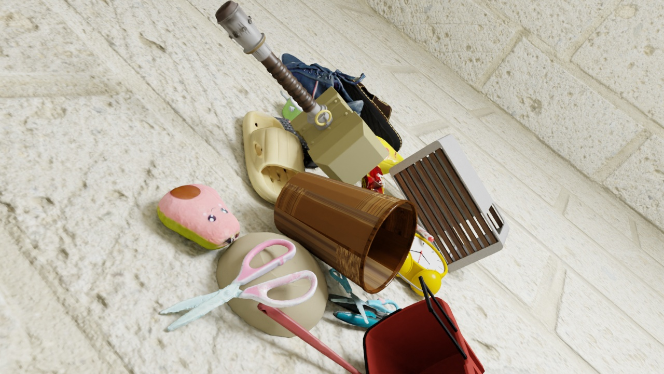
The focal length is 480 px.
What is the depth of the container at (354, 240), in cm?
66.8
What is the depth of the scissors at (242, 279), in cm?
51.9
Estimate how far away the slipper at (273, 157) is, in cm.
83.6
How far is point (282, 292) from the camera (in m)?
0.580
